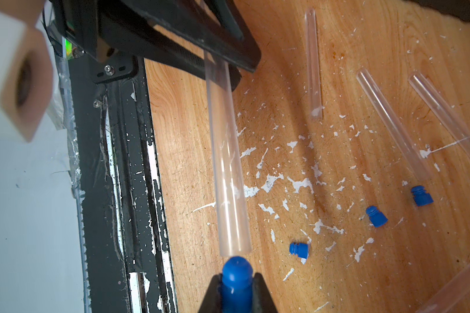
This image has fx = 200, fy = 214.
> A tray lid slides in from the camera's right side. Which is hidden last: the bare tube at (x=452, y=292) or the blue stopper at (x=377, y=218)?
the blue stopper
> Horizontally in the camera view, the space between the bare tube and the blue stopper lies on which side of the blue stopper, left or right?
right
